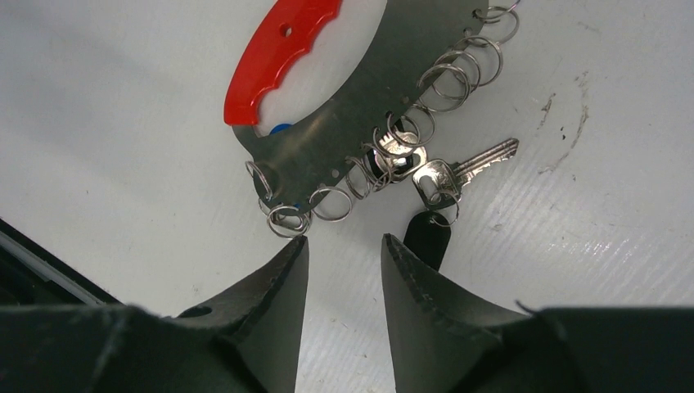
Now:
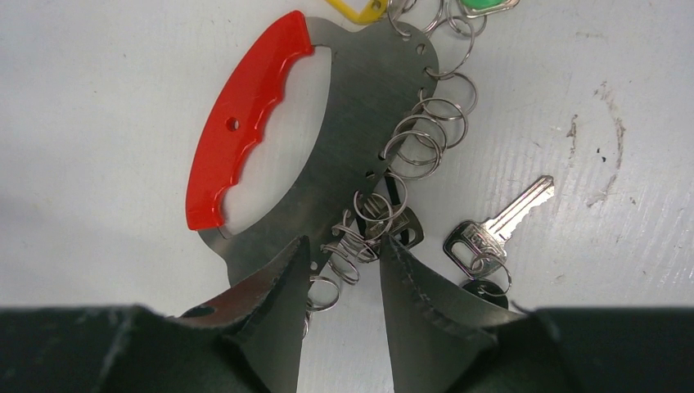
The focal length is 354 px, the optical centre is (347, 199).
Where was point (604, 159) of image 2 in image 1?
[564, 137]
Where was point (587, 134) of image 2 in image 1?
[557, 113]
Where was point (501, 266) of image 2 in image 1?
[454, 204]
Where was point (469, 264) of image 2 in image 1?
[429, 196]
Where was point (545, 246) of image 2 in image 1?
[494, 197]
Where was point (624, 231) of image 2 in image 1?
[559, 200]
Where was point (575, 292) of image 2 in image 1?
[505, 241]
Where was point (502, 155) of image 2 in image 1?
[485, 111]
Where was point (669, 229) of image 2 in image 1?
[592, 208]
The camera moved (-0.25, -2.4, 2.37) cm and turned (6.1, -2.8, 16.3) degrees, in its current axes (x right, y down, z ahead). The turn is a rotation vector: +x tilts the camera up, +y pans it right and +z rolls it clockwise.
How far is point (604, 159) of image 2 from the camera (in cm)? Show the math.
Match in image 1: (564, 137)
Lens distortion: small
Without the rotation = (564, 137) rotated by (-6.1, 2.8, -16.3) degrees = (562, 113)
Parallax in y = 113 − 159 = -46 px
Pixels from centre = 113 − 199 = -86 px
Depth = (focal length × move down − pixels from centre × move ahead) / parallax = (354 × (-2.4) − (-86) × 2.37) / (-46) = (-849.6 − (-203.82)) / (-46) = -645.78 / (-46) = 14.0 cm
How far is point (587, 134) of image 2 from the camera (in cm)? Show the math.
Match in image 1: (557, 113)
Lens distortion: small
Without the rotation = (557, 113) rotated by (-6.1, 2.8, -16.3) degrees = (547, 92)
Parallax in y = 92 − 134 = -42 px
Pixels from centre = 92 − 199 = -107 px
Depth = (focal length × move down − pixels from centre × move ahead) / parallax = (354 × (-2.4) − (-107) × 2.37) / (-42) = (-849.6 − (-253.59)) / (-42) = -596.01 / (-42) = 14.2 cm
